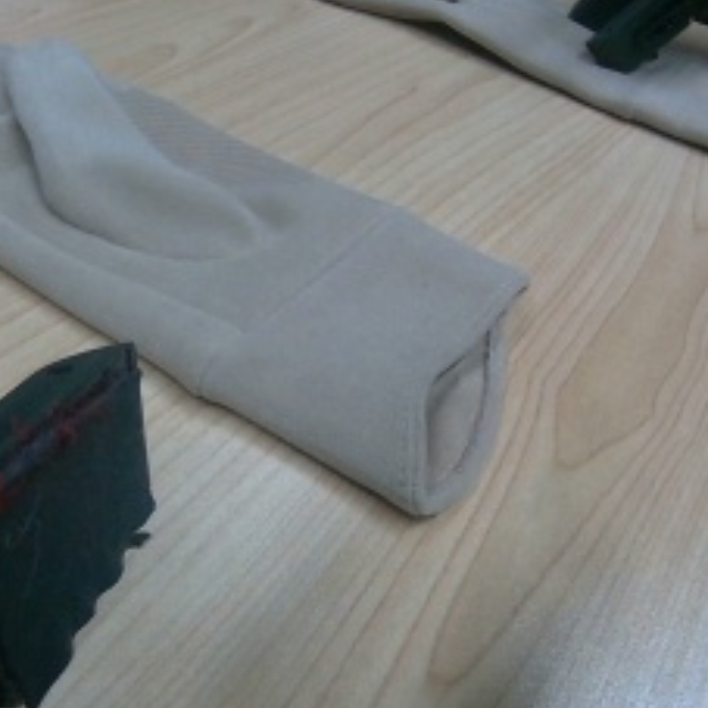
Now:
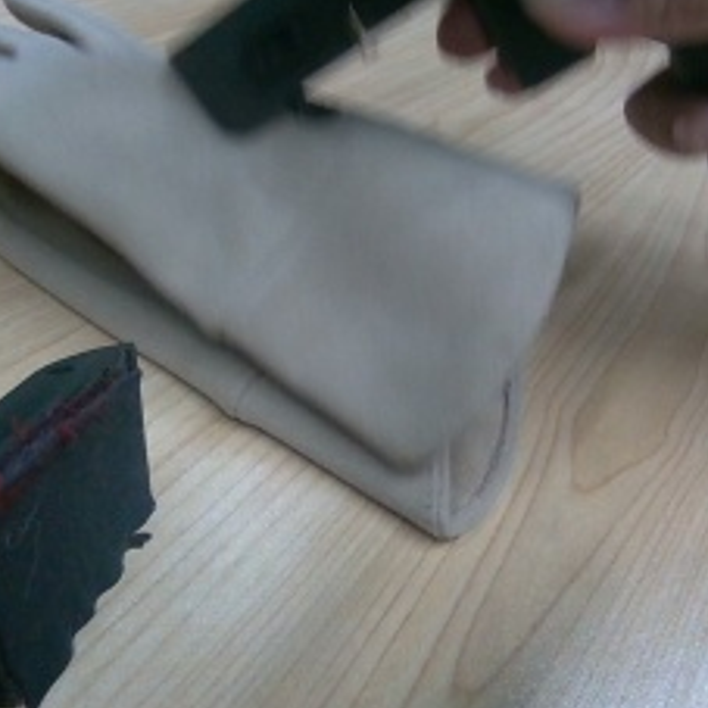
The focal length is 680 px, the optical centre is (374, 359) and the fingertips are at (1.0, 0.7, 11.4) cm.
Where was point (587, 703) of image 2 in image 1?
[571, 690]
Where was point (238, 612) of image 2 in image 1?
[201, 602]
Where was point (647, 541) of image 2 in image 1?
[633, 518]
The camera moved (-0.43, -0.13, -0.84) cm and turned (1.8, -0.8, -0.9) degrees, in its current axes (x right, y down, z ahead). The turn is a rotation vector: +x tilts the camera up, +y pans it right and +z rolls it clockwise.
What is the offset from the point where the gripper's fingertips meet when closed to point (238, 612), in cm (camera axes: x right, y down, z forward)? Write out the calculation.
Same point in image 1: (201, 602)
Lens distortion: small
Corrected for the turn = (201, 602) rotated by (-1.8, 0.8, 0.9) degrees = (205, 623)
Parallax in x = 205 - 238 = -33 px
Pixels from centre = 205 - 374 = -169 px
Depth = (focal length * move right - pixels from centre * move ahead) / parallax = (680 * (-0.43) - (-169) * (-0.84)) / (-33) = (-292.4 - 141.96) / (-33) = -434.36 / (-33) = 13.2 cm
Right of the camera = (x - centre x) * depth / focal length = (238 - 374) * 13.2 / 680 = -2.6 cm
Down from the camera = (y - centre y) * depth / focal length = (612 - 359) * 13.2 / 680 = 4.9 cm
From the fingertips = (right, down, depth) - fingertips = (-2.6, 4.9, 13.2) - (1.0, 0.7, 11.4) = (-3.6, 4.2, 1.8) cm
Between the fingers? no
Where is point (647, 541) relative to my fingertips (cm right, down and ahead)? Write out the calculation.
Same point in image 1: (633, 518)
Lens distortion: small
Corrected for the turn = (633, 518) rotated by (-1.8, 0.8, 0.9) degrees = (643, 546)
Parallax in y = 546 - 541 = 5 px, too small to triangulate
Depth by eye: about 15.3 cm
Right of the camera = (x - centre x) * depth / focal length = (647 - 374) * 15.3 / 680 = 6.1 cm
Down from the camera = (y - centre y) * depth / focal length = (541 - 359) * 15.3 / 680 = 4.1 cm
From the fingertips = (right, down, depth) - fingertips = (6.1, 4.1, 15.3) - (1.0, 0.7, 11.4) = (5.1, 3.4, 3.9) cm
Between the fingers? no
